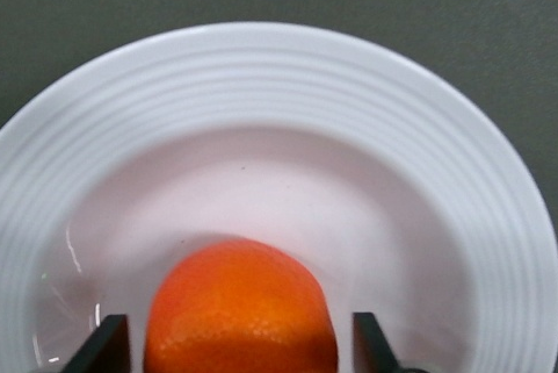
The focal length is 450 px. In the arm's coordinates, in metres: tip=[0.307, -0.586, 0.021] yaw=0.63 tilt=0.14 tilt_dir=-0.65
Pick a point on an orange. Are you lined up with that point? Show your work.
Orange: at (240, 343)
Where the gripper would land: (242, 348)
Gap right in the image ≈ 0.001 m
Gap up in the image ≈ 0.023 m
Image right, in the arm's axes = (cos(yaw), sin(yaw)) = (cos(0.63), sin(0.63)) = (0.808, 0.589)
Image up, in the arm's axes = (-sin(yaw), cos(yaw)) = (-0.589, 0.808)
Move = gap right × image right + gap up × image up = 0.001 × (0.808, 0.589) + 0.023 × (-0.589, 0.808) = (-0.013, 0.019) m
New position = tip + move = (0.307, -0.586) + (-0.013, 0.019) = (0.294, -0.567) m
Length of the move = √((-0.013)² + 0.019²) = 0.023 m
Lined up (within 0.02 m)? 0.023 ≥ 0.02, so no
